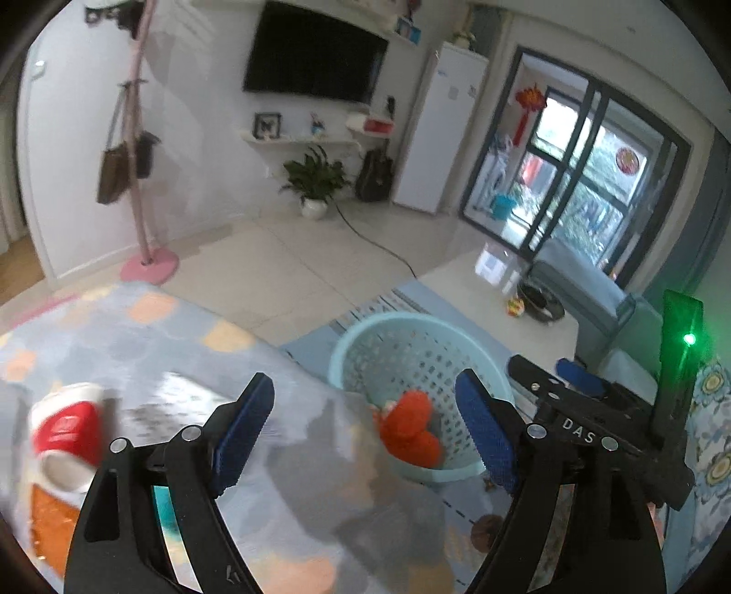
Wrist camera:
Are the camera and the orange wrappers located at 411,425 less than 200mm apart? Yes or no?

No.

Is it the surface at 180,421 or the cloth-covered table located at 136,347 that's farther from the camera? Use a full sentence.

Of the surface at 180,421 and the cloth-covered table located at 136,347, the one sitting further away is the cloth-covered table located at 136,347.

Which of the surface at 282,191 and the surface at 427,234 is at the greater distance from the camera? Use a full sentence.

Depth comparison of the surface at 282,191 and the surface at 427,234: the farther is the surface at 427,234.

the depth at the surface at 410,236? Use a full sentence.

From the viewpoint of this photo, the surface at 410,236 is 2171mm away.

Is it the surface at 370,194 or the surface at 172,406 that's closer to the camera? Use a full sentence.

Comparing the surface at 370,194 and the surface at 172,406, the smaller distance from the camera belongs to the surface at 172,406.

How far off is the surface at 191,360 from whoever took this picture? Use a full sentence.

Relative to the camera, the surface at 191,360 sits at a depth of 195mm.

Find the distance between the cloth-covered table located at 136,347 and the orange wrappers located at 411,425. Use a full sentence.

Measured in 3D, the distance from the cloth-covered table located at 136,347 to the orange wrappers located at 411,425 is 400mm.

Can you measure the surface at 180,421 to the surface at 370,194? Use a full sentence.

The direct distance between the surface at 180,421 and the surface at 370,194 works out to 2556mm.

